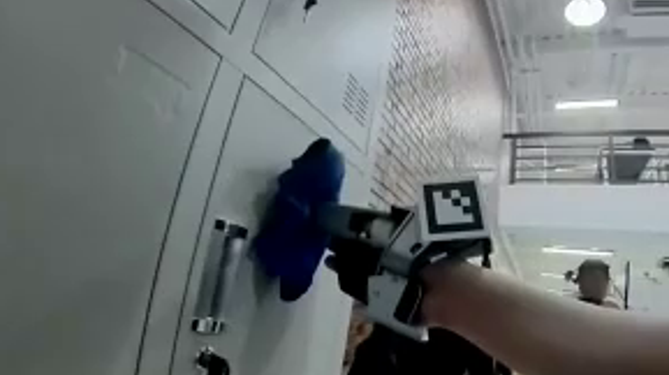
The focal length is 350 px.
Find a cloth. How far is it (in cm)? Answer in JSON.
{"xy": [295, 216], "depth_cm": 36.8}
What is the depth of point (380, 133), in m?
1.550
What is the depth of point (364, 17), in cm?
53.6
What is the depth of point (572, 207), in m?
4.127
